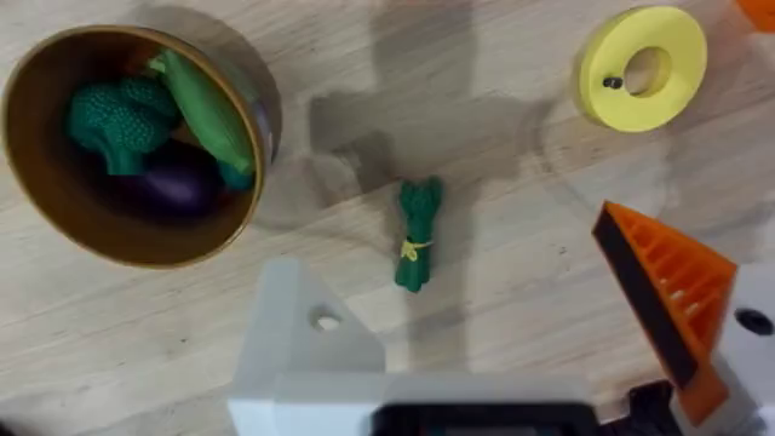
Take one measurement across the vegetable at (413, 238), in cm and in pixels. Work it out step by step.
Actual span ~ 9.4 cm
Edges: (405, 288), (423, 179)
Span in the image = sqrt((423 - 405)**2 + (288 - 179)**2) = 110 px
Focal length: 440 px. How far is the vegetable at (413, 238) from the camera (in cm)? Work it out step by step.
Distance = focal length * actual span / span in the image = 440 * 9.4 / 110 = 37.6 cm
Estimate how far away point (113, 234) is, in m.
0.29
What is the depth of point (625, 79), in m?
0.34
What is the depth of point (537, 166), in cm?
36.6
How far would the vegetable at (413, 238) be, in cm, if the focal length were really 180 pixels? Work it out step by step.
Distance = focal length * actual span / span in the image = 180 * 9.4 / 110 = 15.4 cm
